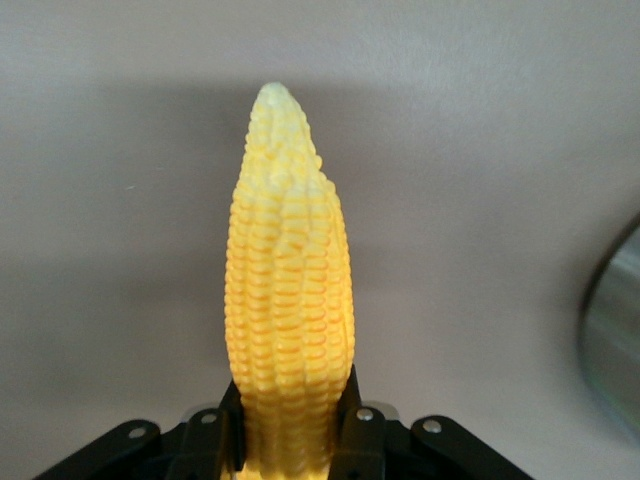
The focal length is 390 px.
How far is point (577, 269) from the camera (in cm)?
24.2
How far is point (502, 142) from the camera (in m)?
0.219
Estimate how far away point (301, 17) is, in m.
0.203
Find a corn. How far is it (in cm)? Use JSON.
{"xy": [287, 279], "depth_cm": 12.1}
